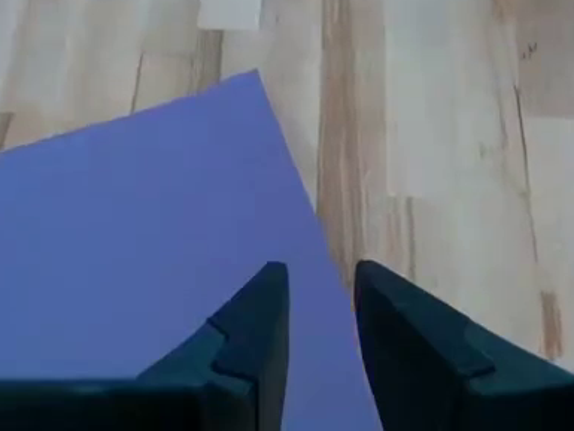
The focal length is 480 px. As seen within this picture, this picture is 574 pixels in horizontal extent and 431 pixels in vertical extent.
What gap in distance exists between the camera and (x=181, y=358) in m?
0.063

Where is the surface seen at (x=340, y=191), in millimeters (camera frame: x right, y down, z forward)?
(34, -15, 310)

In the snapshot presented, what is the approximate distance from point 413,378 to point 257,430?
0.027m

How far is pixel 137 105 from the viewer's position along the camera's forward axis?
32.8 cm

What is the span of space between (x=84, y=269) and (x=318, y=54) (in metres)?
0.211

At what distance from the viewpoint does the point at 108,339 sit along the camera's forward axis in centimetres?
28.3

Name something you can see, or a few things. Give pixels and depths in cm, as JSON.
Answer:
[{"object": "purple top sheet", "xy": [55, 273], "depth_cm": 29.4}]

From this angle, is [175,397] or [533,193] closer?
[175,397]

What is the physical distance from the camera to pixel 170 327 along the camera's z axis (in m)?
0.285

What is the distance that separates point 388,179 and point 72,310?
211 millimetres

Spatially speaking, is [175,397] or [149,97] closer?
[175,397]

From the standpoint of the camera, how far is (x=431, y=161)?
315 millimetres

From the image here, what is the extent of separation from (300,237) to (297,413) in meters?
0.102

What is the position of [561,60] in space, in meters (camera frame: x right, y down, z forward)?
(0.192, -0.109, 0.335)

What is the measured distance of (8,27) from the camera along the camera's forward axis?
346 millimetres

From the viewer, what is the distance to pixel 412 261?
297mm

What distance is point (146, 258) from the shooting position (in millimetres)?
297

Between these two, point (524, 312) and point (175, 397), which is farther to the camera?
point (524, 312)
